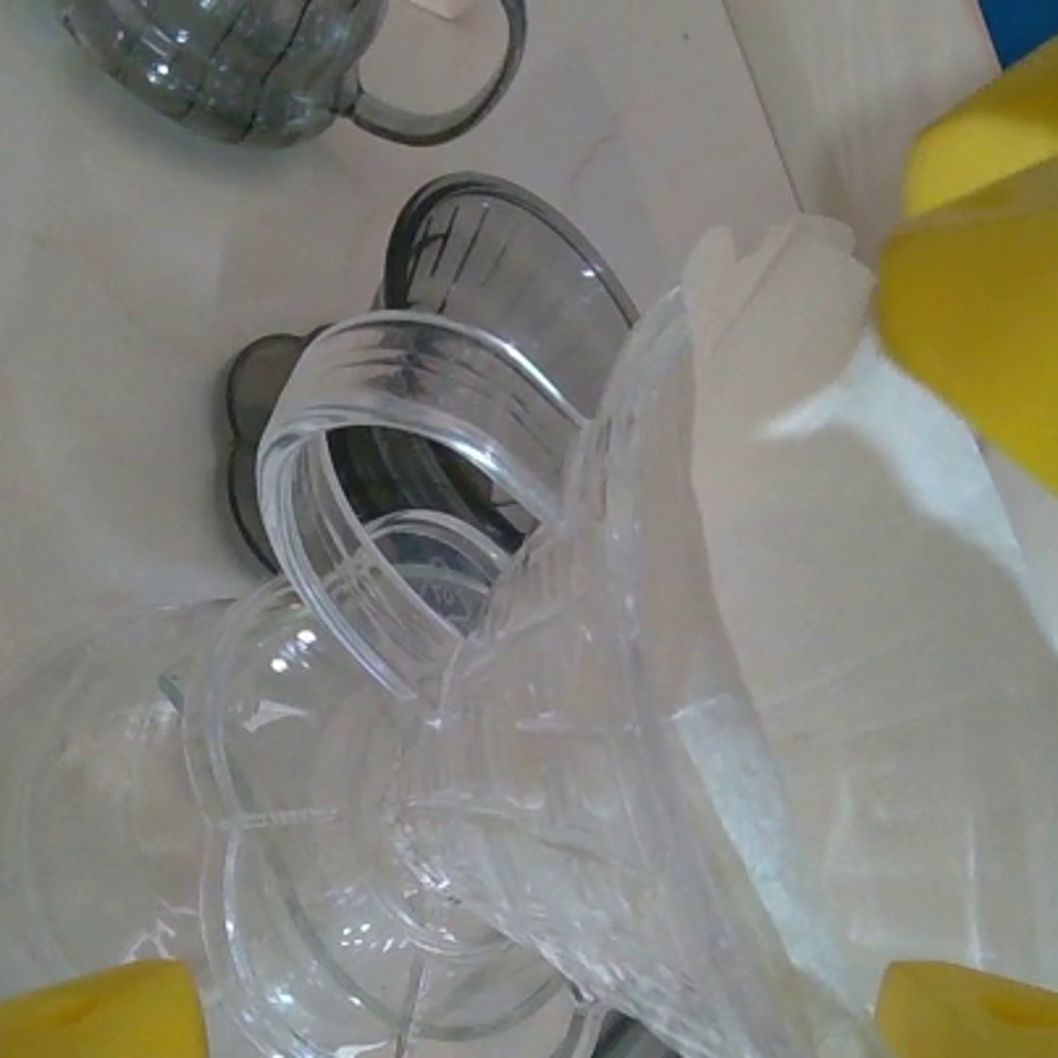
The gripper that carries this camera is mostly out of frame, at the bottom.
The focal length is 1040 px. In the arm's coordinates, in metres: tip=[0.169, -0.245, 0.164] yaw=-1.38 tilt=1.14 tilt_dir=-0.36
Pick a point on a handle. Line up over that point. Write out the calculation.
Handle: pixel (413, 129)
Going straight down, the gripper lands at: (540, 1012)
Offset right in the picture ~ 0.069 m (as if seen from straight overhead; perspective puts the point's pixel left of the landing spot)
Offset up in the picture ~ 0.270 m
Picture right, in the arm's axes = (cos(yaw), sin(yaw)) = (cos(-1.38), sin(-1.38)) = (0.190, -0.982)
Picture up, in the arm's axes = (-sin(yaw), cos(yaw)) = (0.982, 0.190)
Move = offset right * picture right + offset up * picture up = 0.069 * (0.190, -0.982) + 0.270 * (0.982, 0.190) = (0.278, -0.016) m
Goal = tip + move = (0.169, -0.245) + (0.278, -0.016) = (0.447, -0.261) m
Distance to move = sqrt(0.278**2 + (-0.016)**2) = 0.278 m
Lined up already (within 0.02 m)? 0.278 >= 0.02, so no
